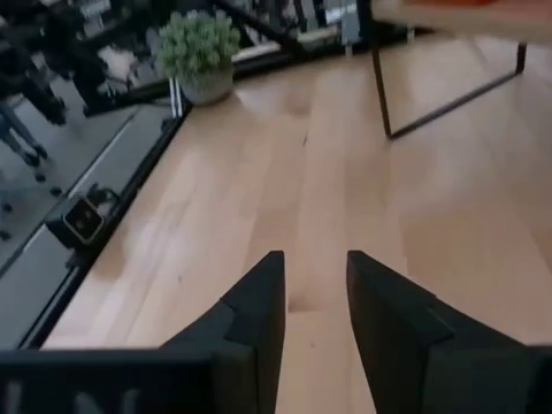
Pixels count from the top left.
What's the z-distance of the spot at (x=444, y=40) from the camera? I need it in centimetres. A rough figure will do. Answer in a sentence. Along the camera's viewing axis, the spot at (x=444, y=40) is 60 cm out.
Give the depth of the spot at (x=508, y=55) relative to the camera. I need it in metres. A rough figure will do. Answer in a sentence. The z-distance from the camera to the spot at (x=508, y=55) is 0.50 m.
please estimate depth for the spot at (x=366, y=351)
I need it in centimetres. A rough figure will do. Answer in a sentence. The estimated depth of the spot at (x=366, y=351) from the camera is 9 cm.
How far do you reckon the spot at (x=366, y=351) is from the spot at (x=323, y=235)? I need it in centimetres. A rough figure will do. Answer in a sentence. The straight-line distance between the spot at (x=366, y=351) and the spot at (x=323, y=235) is 25 cm.
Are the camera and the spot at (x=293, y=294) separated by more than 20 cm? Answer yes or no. yes
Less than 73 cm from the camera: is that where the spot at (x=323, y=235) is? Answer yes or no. yes
